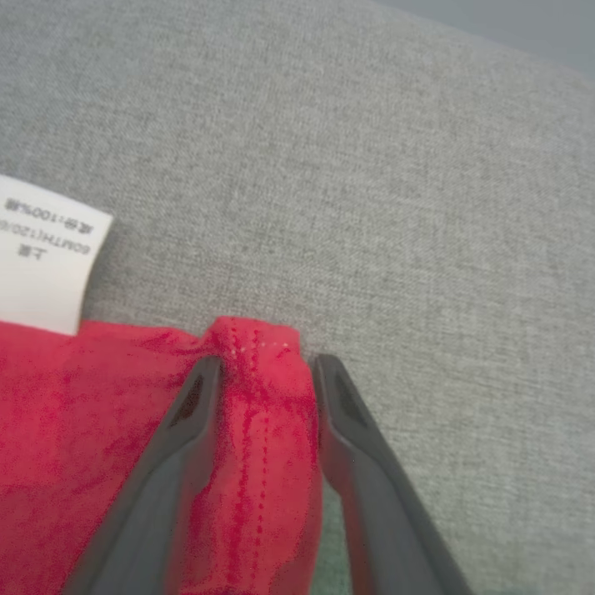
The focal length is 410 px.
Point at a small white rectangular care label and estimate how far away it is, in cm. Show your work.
Position in the image: (36, 237)
Edges: (9, 322), (49, 191)
Apparent size = sqrt((49 - 9)**2 + (322 - 191)**2) = 137 px
Real size ~ 3.0 cm
Distance = focal length * real size / apparent size = 410 * 3.0 / 137 = 9.0 cm
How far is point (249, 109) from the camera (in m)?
0.118
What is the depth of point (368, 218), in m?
0.114
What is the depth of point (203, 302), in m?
0.099
